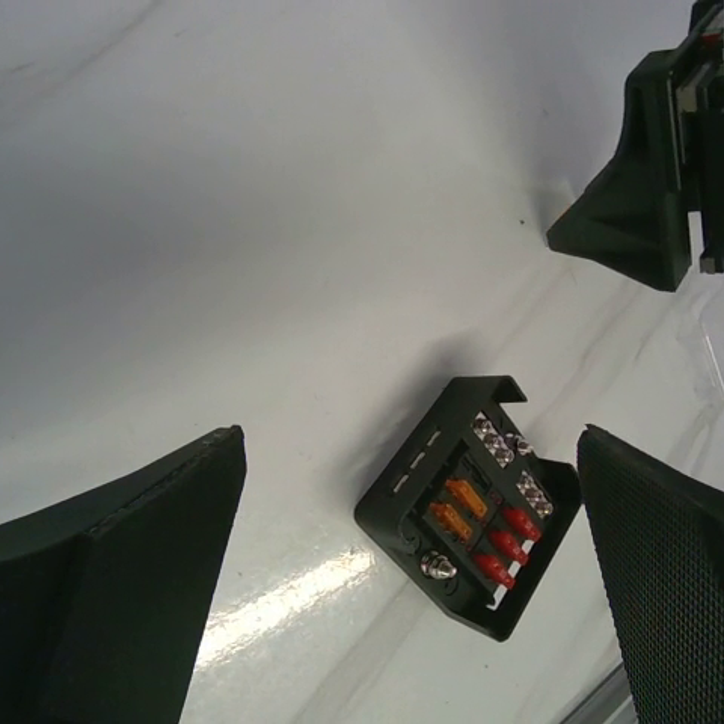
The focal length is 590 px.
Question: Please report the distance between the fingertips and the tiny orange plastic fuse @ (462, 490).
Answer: About 4.0 inches straight-line.

